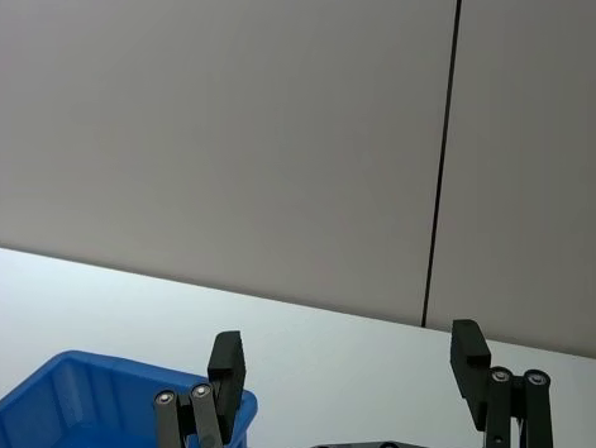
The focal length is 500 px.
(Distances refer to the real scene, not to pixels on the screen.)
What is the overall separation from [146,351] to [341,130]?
0.312 meters

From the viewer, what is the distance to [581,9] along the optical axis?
1.287 ft

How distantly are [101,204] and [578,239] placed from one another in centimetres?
57.2

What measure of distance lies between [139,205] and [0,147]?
0.219 meters

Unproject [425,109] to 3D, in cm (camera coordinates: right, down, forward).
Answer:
(12.5, -11.2, 47.5)

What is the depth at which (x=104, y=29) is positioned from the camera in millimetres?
573

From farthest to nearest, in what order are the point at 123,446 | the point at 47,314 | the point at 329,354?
the point at 47,314, the point at 329,354, the point at 123,446

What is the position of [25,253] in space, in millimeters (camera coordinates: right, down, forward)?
(-392, 43, 746)

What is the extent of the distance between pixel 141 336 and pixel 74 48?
1.126 ft

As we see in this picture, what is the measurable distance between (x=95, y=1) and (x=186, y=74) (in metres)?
0.131

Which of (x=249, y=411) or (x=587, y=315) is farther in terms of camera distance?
(x=587, y=315)

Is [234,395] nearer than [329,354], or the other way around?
[234,395]

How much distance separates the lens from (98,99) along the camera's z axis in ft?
2.008

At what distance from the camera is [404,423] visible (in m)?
0.438

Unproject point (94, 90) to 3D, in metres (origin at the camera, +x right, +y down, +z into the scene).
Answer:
(-0.243, -0.160, 0.608)

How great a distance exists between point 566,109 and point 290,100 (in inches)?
10.51

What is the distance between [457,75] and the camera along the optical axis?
0.451m

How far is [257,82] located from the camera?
1.737ft

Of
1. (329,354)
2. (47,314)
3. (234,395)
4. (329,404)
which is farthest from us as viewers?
(47,314)

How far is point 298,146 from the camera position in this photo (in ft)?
1.771

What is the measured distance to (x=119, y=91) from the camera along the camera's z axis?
0.596 meters

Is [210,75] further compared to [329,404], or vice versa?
[210,75]

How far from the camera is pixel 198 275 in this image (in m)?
0.660
